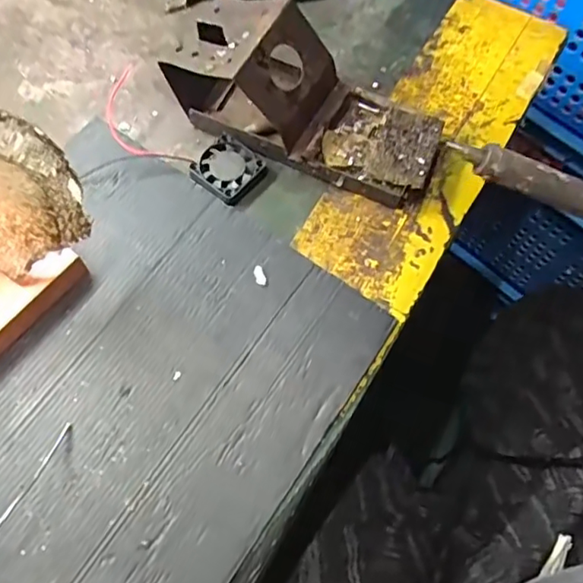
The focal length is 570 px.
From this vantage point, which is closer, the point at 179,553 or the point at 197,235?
the point at 179,553

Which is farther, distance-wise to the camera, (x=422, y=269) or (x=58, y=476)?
(x=422, y=269)

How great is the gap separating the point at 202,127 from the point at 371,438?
0.865m

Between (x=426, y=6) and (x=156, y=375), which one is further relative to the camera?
(x=426, y=6)

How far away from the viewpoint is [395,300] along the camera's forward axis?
0.369 meters

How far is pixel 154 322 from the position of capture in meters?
0.353

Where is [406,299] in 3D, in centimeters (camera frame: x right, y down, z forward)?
(7.3, 0.5, 37.0)

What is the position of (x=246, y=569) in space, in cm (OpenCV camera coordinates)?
(-2.4, 14.8, 30.5)

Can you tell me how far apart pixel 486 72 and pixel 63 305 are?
36.1 centimetres

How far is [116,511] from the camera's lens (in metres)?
0.312

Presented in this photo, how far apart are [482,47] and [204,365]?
1.081 feet

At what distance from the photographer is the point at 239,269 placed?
368mm

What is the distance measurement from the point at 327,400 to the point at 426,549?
18.9 cm

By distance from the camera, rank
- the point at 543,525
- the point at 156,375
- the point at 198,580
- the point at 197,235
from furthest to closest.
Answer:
the point at 543,525, the point at 197,235, the point at 156,375, the point at 198,580

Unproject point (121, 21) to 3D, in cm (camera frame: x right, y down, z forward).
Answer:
(-13.6, -21.5, 45.4)

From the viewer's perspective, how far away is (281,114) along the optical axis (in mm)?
358

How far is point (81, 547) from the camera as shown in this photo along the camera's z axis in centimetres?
30.5

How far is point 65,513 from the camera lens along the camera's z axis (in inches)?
12.24

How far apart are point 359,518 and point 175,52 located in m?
0.343

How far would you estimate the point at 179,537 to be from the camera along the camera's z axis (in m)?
0.307

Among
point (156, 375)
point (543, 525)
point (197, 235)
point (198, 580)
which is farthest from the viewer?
point (543, 525)

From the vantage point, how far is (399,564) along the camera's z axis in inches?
15.99

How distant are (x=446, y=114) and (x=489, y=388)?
0.318 m
